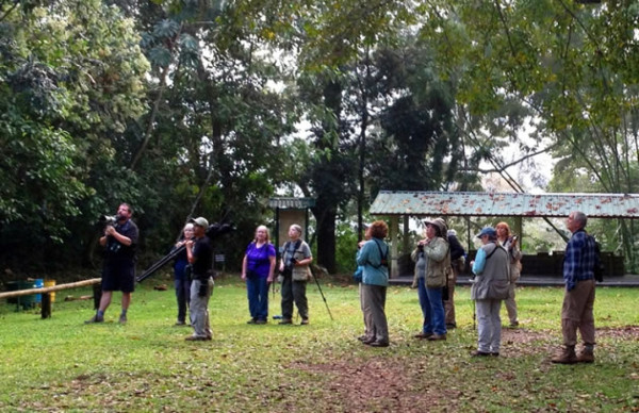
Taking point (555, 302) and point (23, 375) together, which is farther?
point (555, 302)

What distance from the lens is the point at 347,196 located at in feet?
104

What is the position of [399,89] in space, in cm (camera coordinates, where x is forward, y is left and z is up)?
(3156, -302, 438)

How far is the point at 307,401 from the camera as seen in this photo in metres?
7.55

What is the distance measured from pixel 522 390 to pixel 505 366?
4.25 ft

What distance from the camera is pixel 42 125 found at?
1728cm

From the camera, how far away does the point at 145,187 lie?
24766 millimetres

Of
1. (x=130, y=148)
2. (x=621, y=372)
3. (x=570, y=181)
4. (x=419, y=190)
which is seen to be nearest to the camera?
(x=621, y=372)

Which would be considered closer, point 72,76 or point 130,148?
point 72,76

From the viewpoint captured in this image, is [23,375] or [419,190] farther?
[419,190]

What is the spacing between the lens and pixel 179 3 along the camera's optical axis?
10.7 meters

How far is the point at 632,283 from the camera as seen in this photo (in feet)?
78.8

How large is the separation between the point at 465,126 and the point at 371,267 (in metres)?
26.8

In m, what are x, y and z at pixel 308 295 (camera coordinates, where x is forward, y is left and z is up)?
(21.19, 0.28, -2.24)

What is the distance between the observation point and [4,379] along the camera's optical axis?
8102mm

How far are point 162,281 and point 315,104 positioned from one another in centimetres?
813

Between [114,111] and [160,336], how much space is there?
10176 millimetres

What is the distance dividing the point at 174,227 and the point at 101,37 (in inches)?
491

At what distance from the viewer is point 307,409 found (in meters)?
7.27

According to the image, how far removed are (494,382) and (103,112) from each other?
14.7 m

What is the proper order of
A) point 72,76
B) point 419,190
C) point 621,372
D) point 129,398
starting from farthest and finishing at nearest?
point 419,190, point 72,76, point 621,372, point 129,398

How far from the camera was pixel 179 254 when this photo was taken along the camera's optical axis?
12.9m

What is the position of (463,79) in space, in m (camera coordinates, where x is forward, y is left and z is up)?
(12.23, -2.10, 1.85)
